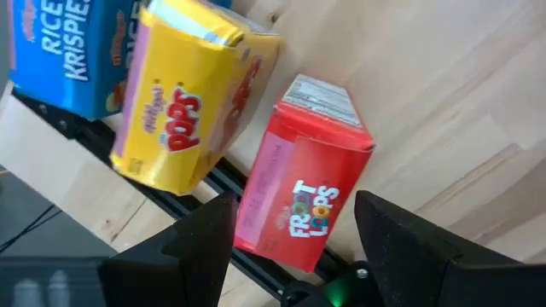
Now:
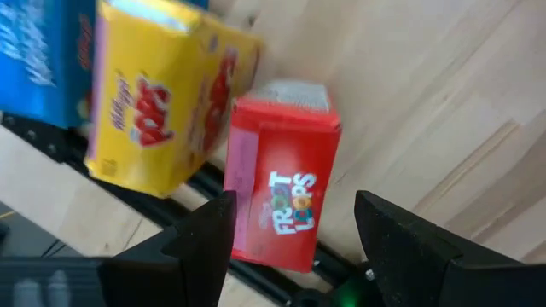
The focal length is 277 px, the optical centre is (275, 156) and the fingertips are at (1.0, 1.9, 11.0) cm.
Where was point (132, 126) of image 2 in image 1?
[162, 131]
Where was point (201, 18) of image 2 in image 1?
[241, 34]
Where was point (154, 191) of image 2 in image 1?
[175, 190]
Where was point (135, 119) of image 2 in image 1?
[165, 125]
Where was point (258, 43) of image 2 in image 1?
[279, 43]
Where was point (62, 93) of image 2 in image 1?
[93, 88]
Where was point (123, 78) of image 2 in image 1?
[158, 87]
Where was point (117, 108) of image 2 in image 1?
[149, 113]
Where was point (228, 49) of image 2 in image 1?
[255, 56]
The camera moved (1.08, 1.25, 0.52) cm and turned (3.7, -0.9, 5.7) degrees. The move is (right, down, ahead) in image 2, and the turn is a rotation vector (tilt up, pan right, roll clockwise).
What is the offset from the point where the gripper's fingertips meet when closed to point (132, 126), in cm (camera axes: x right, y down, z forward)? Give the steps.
In image 1: (162, 131)
Lens distortion: small
Corrected for the turn = (162, 131) rotated by (-3.7, 0.9, -5.7) degrees = (166, 160)
Disparity in x = 166 − 132 = 34 px
Pixels from centre = 166 − 275 = -109 px
Depth = (focal length × move right − pixels from centre × move ahead) / disparity = (277 × 1.08 − (-109) × 0.52) / 34 = (299.16 − (-56.68)) / 34 = 355.84 / 34 = 10.5 cm
Right of the camera = (x − centre x) × depth / focal length = (132 − 275) × 10.5 / 277 = -5.4 cm
Down from the camera = (y − centre y) × depth / focal length = (126 − 156) × 10.5 / 277 = -1.1 cm
Offset = (right, down, depth) − fingertips = (-5.4, -1.1, 10.5) − (1.0, 1.9, 11.0) = (-6.4, -3.0, -0.5) cm
Between the fingers? no
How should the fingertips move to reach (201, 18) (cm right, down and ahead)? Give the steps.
In image 1: (241, 34)
Lens distortion: small
Corrected for the turn = (241, 34) rotated by (-3.7, 0.9, -5.7) degrees = (235, 59)
Disparity in y = 59 − 18 = 41 px
Pixels from centre = 59 − 156 = -97 px
Depth = (focal length × move down − pixels from centre × move ahead) / disparity = (277 × 1.25 − (-97) × 0.52) / 41 = (346.25 − (-50.44)) / 41 = 396.69 / 41 = 9.7 cm
Right of the camera = (x − centre x) × depth / focal length = (201 − 275) × 9.7 / 277 = -2.6 cm
Down from the camera = (y − centre y) × depth / focal length = (18 − 156) × 9.7 / 277 = -4.8 cm
Offset = (right, down, depth) − fingertips = (-2.6, -4.8, 9.7) − (1.0, 1.9, 11.0) = (-3.6, -6.7, -1.3) cm
Between the fingers? no
